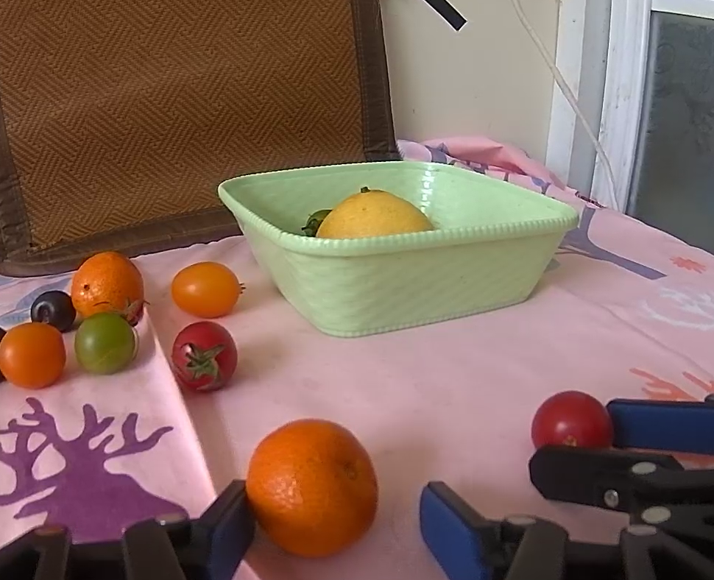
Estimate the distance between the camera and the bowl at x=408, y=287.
25.2 centimetres
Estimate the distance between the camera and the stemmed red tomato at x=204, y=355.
20.5 centimetres
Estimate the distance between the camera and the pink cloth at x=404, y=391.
22.2 centimetres
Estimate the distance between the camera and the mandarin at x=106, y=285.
25.6 centimetres
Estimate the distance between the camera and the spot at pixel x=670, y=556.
7.5 centimetres
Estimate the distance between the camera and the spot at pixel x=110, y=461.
17.6 centimetres
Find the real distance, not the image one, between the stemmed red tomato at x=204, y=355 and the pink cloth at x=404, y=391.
8.2 centimetres
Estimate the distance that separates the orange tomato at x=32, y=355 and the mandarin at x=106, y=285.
5.9 centimetres
